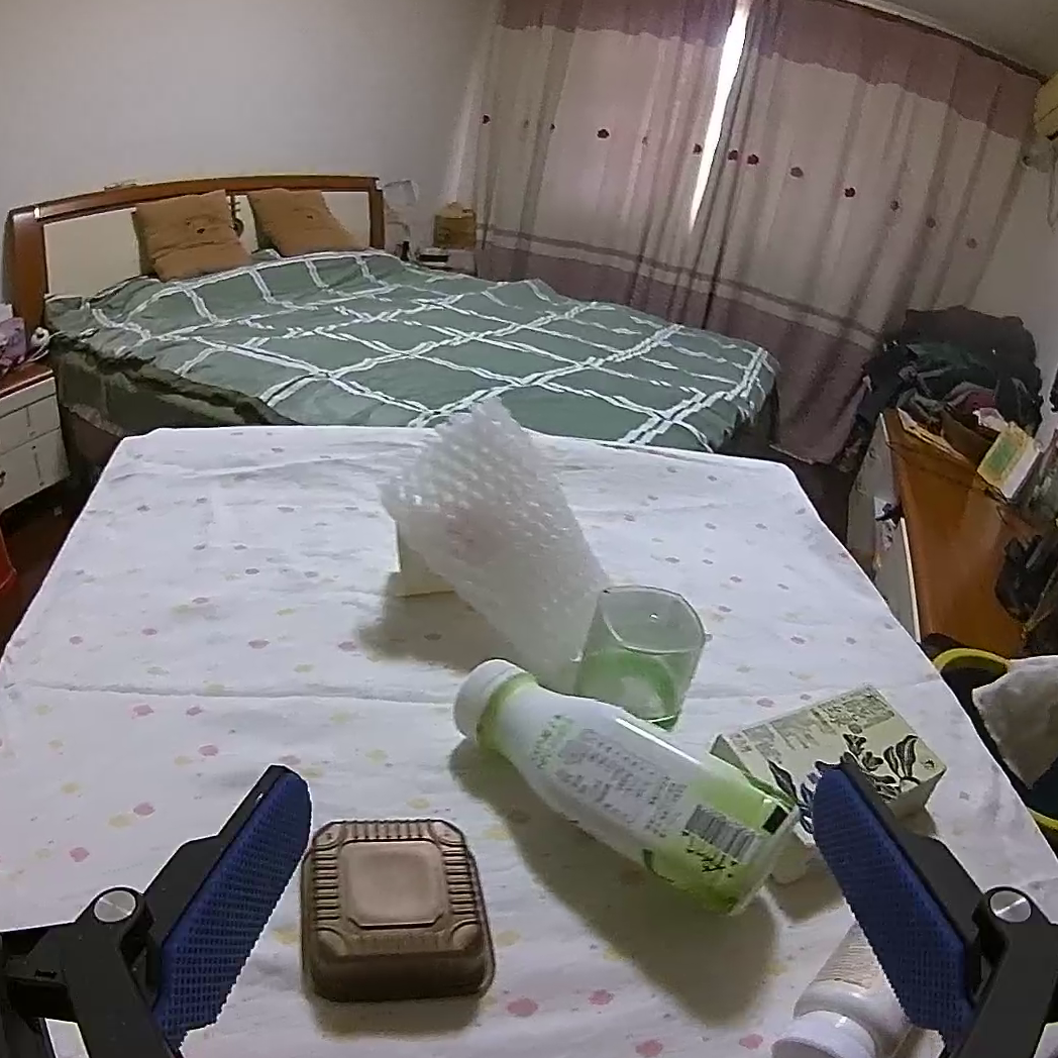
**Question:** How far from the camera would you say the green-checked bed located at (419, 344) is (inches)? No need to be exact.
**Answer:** approx. 58in

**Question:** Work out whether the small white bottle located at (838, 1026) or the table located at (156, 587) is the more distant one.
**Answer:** the table

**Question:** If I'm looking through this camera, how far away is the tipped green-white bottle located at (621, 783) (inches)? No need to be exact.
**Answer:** approx. 9in

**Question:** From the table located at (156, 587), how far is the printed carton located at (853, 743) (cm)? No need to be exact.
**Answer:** approx. 41cm

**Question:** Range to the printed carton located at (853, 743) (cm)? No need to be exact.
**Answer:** approx. 28cm

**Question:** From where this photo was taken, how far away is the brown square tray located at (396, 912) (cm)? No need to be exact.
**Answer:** approx. 18cm

